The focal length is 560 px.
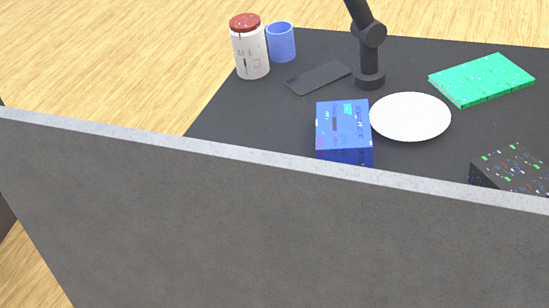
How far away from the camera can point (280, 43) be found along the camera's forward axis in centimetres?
138.6

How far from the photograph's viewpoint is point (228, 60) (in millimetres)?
2929

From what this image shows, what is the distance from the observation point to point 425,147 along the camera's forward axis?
44.03 inches

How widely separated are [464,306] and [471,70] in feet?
2.643

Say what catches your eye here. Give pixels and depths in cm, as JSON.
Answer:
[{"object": "jar", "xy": [249, 45], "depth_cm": 131.0}, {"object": "book", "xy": [480, 80], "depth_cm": 123.9}, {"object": "phone", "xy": [317, 78], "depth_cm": 133.5}, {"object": "box", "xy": [344, 132], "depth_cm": 110.0}]

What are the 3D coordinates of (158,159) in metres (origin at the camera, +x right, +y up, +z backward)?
(-0.128, -0.006, -0.625)

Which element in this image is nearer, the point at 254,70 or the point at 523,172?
the point at 523,172

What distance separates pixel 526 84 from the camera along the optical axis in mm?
1218

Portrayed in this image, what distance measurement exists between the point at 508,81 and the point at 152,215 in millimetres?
873

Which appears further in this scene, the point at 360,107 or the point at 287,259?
the point at 360,107

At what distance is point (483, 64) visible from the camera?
4.213ft

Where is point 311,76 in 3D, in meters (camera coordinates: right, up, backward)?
(0.090, 0.186, -1.344)

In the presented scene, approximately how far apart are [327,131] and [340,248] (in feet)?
1.716

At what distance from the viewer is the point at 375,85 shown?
1271mm

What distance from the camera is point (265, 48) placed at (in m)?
1.345

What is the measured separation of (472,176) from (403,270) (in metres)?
0.483

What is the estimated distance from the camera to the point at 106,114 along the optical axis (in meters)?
2.703

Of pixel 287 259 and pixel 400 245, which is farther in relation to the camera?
pixel 287 259
